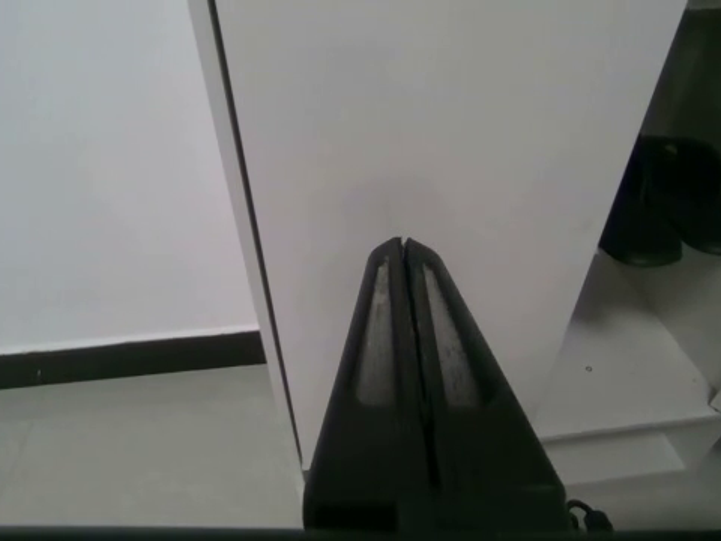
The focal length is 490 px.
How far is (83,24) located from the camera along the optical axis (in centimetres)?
42.6

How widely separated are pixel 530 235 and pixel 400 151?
0.344 ft

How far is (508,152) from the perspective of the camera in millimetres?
258

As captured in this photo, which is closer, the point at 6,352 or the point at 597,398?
the point at 597,398

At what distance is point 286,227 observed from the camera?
0.861 ft

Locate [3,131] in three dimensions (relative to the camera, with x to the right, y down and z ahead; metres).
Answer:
(-0.344, -0.134, 0.476)

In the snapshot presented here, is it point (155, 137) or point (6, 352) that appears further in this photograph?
point (6, 352)

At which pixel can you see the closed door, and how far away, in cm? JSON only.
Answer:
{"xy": [455, 136], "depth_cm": 24.7}

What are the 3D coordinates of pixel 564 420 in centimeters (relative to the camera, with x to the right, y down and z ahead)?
(20.9, 15.3, 50.3)

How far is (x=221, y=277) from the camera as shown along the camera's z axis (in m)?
0.617

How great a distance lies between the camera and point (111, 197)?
0.532m

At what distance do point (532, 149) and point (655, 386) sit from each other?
15.74 inches

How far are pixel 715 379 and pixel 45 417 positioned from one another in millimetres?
808

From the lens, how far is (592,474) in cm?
57.5

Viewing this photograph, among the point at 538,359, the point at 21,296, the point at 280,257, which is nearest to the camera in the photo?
the point at 280,257

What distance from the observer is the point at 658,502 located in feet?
1.857

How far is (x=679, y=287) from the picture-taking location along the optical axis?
55.7 cm

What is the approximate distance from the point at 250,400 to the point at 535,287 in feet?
1.505

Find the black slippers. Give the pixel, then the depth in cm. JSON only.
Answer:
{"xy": [673, 203], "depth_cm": 43.6}
